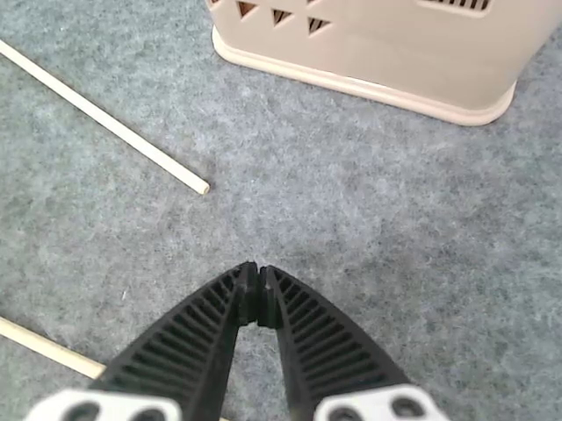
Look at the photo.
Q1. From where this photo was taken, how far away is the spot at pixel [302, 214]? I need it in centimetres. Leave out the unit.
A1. 16.9

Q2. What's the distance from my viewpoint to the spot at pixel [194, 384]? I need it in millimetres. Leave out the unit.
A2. 79

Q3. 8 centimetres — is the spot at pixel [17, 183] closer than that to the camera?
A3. No.

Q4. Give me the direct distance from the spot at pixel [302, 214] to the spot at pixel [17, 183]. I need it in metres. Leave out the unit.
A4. 0.136

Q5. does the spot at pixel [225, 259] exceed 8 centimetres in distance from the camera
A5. Yes.

